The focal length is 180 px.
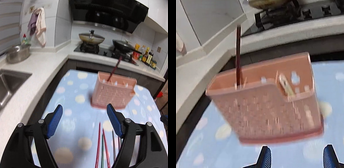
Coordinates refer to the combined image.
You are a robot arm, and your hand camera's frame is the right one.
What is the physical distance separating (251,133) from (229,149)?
7.7cm

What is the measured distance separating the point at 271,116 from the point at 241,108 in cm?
5.3

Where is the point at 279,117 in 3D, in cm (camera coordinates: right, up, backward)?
(3.3, -5.7, -30.7)

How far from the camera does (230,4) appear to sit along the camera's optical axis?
113.9 cm

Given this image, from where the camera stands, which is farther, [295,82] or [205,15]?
[205,15]

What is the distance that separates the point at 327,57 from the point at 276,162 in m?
0.539

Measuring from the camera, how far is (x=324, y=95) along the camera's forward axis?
1.326ft

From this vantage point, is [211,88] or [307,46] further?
[307,46]

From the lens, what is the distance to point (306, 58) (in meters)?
0.292

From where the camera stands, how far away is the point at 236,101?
303 millimetres

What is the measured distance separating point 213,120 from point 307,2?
3.203 feet

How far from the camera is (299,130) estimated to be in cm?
32.0

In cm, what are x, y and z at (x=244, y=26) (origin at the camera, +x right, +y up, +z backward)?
(-10.9, 35.6, -109.6)

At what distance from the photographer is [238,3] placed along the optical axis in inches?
49.03

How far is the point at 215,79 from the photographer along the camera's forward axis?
0.352 m

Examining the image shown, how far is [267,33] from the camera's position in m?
0.785

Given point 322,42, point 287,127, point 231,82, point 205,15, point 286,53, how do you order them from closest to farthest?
point 287,127, point 231,82, point 322,42, point 286,53, point 205,15

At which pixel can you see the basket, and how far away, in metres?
(266, 103), 0.292 metres
